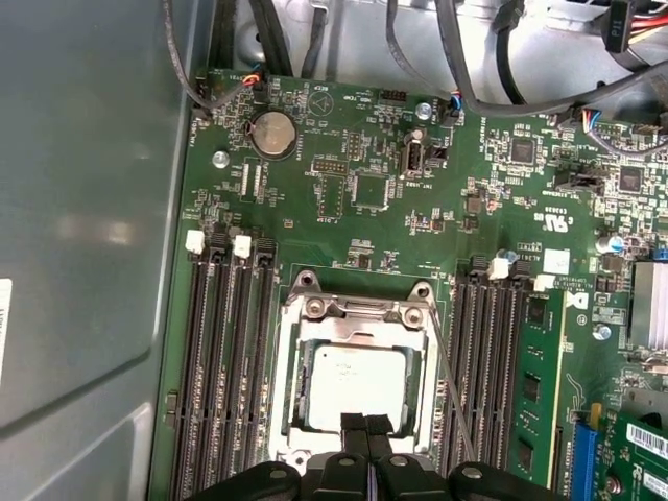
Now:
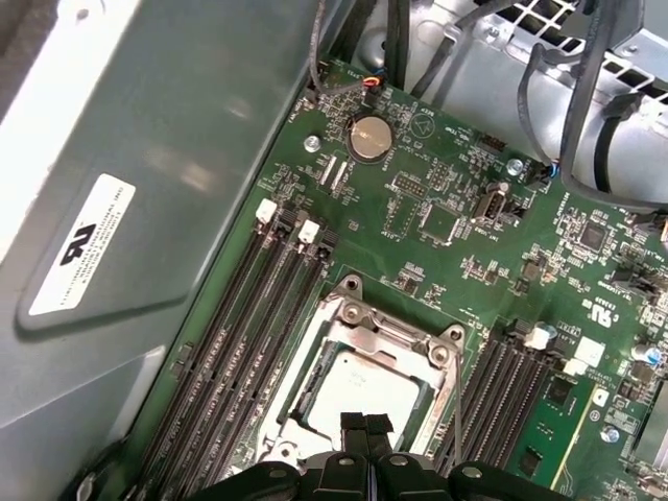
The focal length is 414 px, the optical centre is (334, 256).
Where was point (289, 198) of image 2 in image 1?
[218, 220]
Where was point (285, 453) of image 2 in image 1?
[299, 461]
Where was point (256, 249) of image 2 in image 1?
[202, 280]
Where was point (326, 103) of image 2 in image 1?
[220, 116]
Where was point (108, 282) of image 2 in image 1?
[28, 375]
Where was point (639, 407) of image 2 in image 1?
[621, 296]
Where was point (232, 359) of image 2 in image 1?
[218, 392]
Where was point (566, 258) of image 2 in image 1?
[503, 180]
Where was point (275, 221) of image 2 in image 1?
[208, 248]
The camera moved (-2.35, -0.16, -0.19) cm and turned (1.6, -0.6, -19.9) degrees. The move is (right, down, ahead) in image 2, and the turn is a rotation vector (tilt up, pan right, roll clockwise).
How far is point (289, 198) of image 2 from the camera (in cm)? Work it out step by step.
In image 1: (218, 220)
Lens distortion: small
With the camera's turn undone = (218, 220) rotated by (-1.6, 0.6, 19.9) degrees = (240, 195)
Parallax in x = 240 − 289 = -49 px
Pixels from centre = 240 − 334 = -94 px
Depth = (focal length × move right − pixels from centre × move ahead) ÷ parallax = (414 × (-2.35) − (-94) × (-0.19)) ÷ (-49) = (-972.9 − 17.86) ÷ (-49) = -990.76 ÷ (-49) = 20.2 cm
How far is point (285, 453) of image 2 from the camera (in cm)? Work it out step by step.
In image 1: (299, 461)
Lens distortion: small
With the camera's turn undone = (299, 461) rotated by (-1.6, 0.6, 19.9) degrees = (232, 451)
Parallax in x = 232 − 285 = -53 px
Pixels from centre = 232 − 334 = -102 px
Depth = (focal length × move right − pixels from centre × move ahead) ÷ parallax = (414 × (-2.35) − (-102) × (-0.19)) ÷ (-53) = (-972.9 − 19.38) ÷ (-53) = -992.28 ÷ (-53) = 18.7 cm
